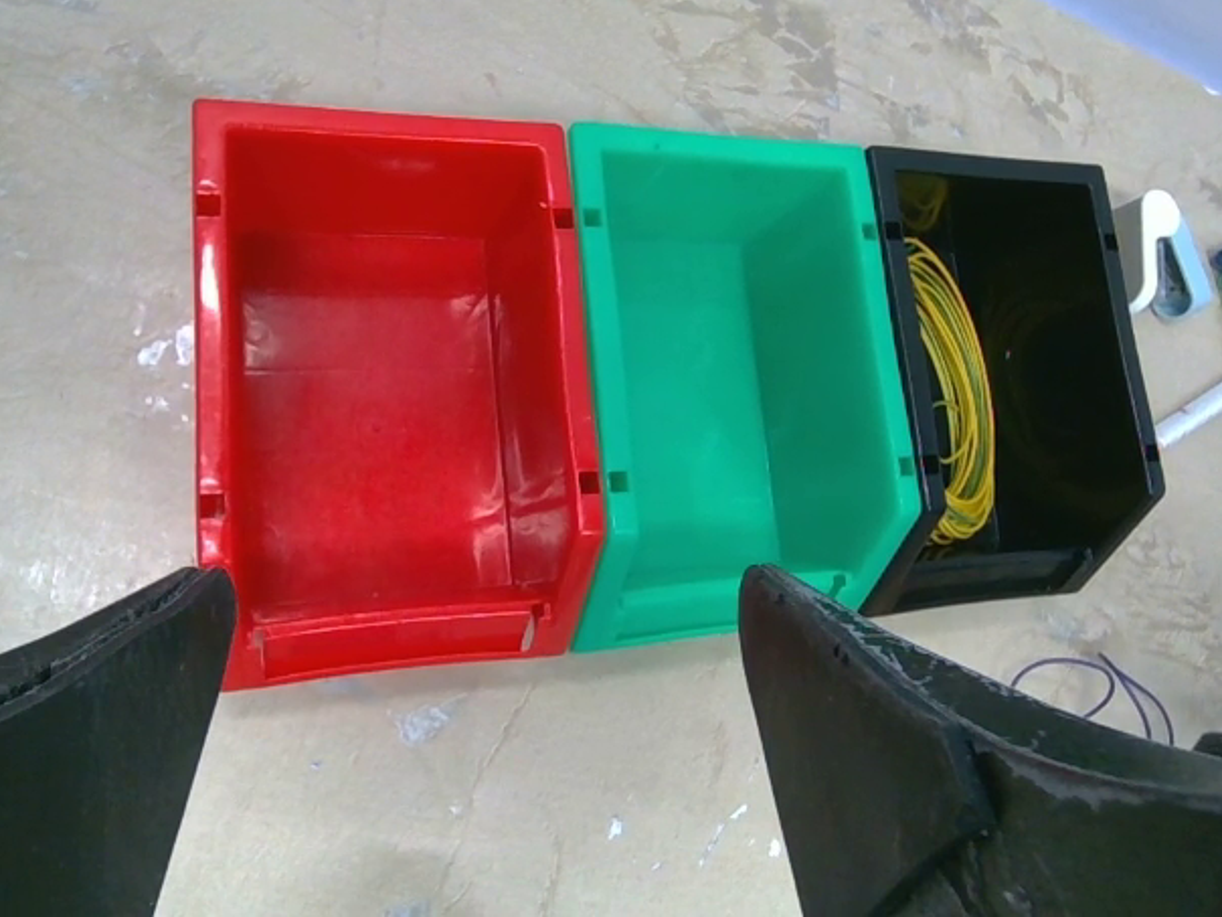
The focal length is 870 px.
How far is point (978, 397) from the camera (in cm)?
40.9
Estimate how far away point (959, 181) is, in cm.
34.9
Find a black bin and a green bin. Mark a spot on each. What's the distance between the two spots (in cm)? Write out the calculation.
Black bin: at (1010, 217), depth ~ 38.6 cm
Green bin: at (755, 436), depth ~ 38.2 cm
Gap in the image plane ~ 15.2 cm
Depth gap = 38.6 - 38.2 = 0.4 cm
Straight-line distance = sqrt(gap in the image plane**2 + depth gap**2) = sqrt(15.2**2 + 0.4**2) = 15.2 cm
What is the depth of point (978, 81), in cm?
46.3
